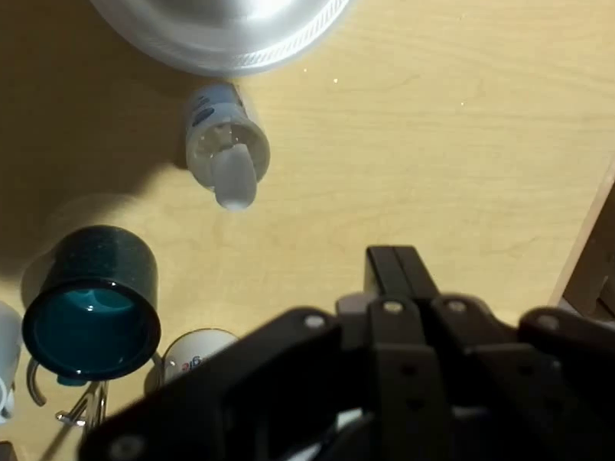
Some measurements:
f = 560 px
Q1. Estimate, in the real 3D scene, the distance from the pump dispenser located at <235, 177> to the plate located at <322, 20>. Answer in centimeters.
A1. 16.3 centimetres

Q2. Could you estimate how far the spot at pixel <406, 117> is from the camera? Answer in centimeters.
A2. 50.9 centimetres

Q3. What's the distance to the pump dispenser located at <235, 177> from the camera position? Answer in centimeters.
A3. 35.4 centimetres

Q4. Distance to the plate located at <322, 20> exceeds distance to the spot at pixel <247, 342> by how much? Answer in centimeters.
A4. 32.1 centimetres

